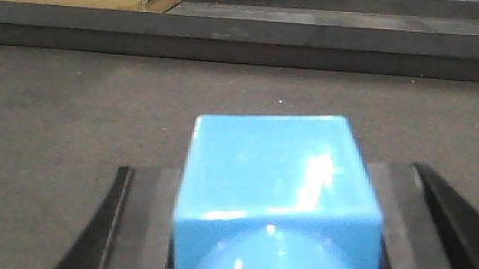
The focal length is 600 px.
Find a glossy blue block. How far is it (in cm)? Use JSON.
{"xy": [277, 217], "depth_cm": 8.8}
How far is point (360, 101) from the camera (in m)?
0.834
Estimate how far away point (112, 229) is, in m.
0.095
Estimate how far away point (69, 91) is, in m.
0.847
